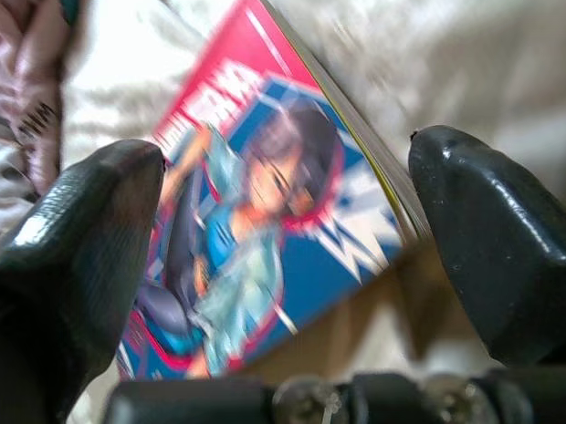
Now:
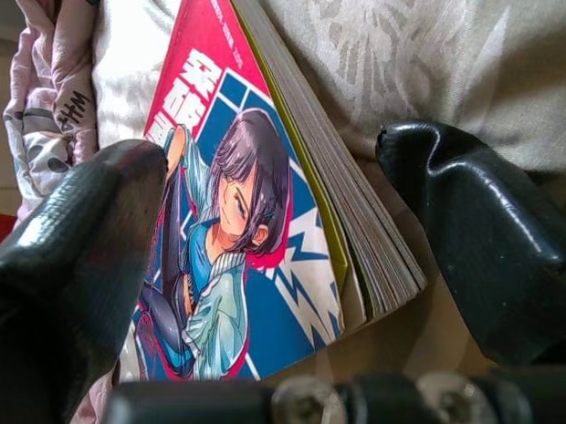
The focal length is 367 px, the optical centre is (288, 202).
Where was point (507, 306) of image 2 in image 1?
on the gripper
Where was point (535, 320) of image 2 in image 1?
on the gripper
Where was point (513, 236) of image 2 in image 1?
on the gripper
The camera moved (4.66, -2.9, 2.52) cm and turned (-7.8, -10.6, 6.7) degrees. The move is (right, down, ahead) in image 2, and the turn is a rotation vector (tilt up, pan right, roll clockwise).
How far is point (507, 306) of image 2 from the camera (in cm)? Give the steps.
Same point in image 1: it moves with the camera, so can't triangulate
Estimated depth ≈ 6.2 cm
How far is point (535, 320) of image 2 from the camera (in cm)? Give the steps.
Same point in image 1: it moves with the camera, so can't triangulate
Estimated depth ≈ 5.8 cm
